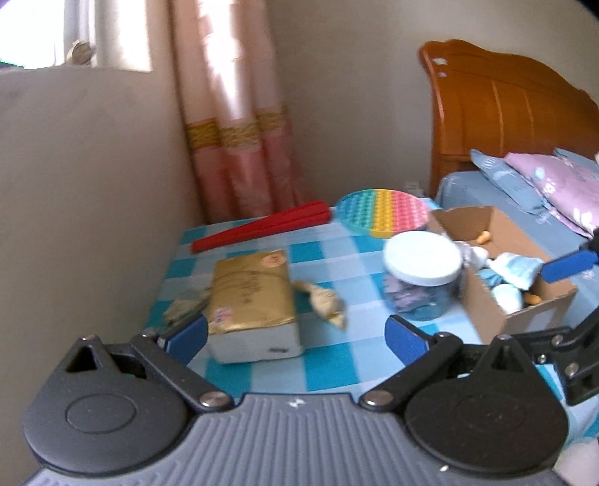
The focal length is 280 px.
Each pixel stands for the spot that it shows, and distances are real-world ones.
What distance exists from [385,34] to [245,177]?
38.27 inches

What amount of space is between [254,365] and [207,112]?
0.571 meters

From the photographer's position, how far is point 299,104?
3.472ft

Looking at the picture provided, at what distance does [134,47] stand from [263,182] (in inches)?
16.92

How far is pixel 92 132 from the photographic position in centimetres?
25.4

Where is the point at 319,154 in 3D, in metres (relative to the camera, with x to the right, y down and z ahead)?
(0.102, -0.431, 1.186)

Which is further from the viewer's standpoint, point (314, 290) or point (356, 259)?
point (356, 259)

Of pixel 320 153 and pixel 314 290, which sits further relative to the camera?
pixel 320 153

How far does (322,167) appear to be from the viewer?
47.97 inches

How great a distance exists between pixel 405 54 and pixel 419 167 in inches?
22.15

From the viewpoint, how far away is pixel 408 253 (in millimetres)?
314

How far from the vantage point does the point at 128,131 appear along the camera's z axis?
13.75 inches

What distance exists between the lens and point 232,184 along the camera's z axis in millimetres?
673

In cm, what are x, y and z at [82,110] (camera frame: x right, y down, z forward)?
(-25.7, -17.0, 22.7)

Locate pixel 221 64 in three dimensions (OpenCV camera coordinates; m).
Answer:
(-0.156, -0.388, 0.469)

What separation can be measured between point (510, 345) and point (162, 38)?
2.427 ft

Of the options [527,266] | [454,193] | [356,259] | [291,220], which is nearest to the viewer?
[527,266]

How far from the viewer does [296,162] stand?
1.144 metres

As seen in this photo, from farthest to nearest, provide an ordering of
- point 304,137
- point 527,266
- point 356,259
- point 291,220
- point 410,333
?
point 304,137 > point 291,220 > point 356,259 > point 527,266 > point 410,333

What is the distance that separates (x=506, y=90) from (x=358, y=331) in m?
1.448

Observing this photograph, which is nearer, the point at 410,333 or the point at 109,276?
the point at 410,333

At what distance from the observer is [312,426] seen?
0.161ft

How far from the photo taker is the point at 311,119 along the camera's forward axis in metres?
1.099
